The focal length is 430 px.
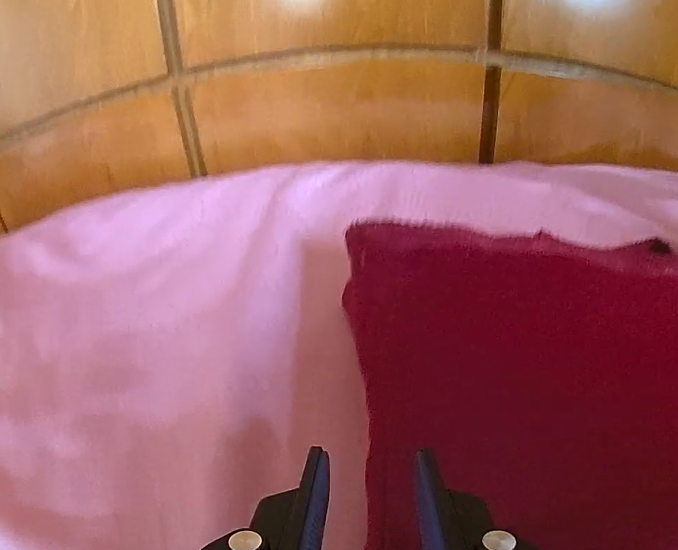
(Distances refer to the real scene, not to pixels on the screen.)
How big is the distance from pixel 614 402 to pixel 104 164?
626 mm

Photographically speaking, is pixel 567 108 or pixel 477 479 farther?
pixel 567 108

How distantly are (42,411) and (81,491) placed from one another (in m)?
0.089

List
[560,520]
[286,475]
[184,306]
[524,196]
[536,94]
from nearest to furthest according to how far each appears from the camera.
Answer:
[560,520] < [286,475] < [184,306] < [524,196] < [536,94]

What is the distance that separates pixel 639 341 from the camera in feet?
0.624

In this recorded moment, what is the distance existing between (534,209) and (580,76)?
0.256 metres

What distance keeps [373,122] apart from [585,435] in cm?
45.3

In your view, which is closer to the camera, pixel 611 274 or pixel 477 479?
pixel 477 479

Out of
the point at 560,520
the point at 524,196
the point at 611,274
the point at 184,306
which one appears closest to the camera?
the point at 560,520

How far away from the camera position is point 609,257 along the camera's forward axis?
0.840 ft

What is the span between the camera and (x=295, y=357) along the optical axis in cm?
24.5

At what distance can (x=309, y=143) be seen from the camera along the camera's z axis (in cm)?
53.7

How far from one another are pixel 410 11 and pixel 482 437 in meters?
0.477

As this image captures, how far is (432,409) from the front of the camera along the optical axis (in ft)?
0.588

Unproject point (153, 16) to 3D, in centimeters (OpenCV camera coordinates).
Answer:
(-22.9, -32.8, 42.5)

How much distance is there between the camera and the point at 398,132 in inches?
20.78

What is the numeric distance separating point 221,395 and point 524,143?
496 mm

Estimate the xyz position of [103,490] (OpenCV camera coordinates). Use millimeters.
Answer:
(-125, 103, 176)

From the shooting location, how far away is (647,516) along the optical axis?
12.3 cm

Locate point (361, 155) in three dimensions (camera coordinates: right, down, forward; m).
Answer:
(0.027, -0.156, 0.545)

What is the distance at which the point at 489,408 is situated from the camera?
0.176 meters

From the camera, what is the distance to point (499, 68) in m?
0.472
